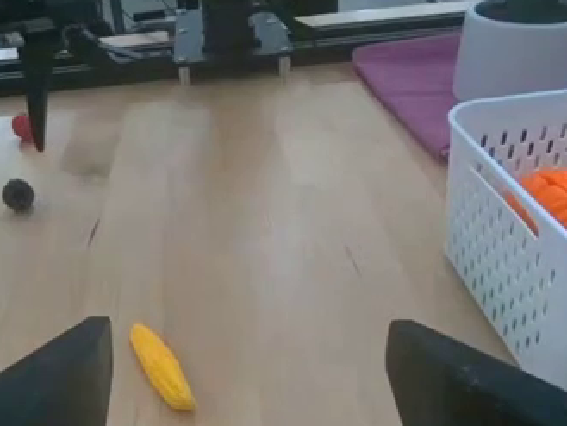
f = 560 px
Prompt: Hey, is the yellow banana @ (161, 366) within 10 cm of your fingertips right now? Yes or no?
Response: no

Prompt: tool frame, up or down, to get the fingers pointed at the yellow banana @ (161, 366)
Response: down

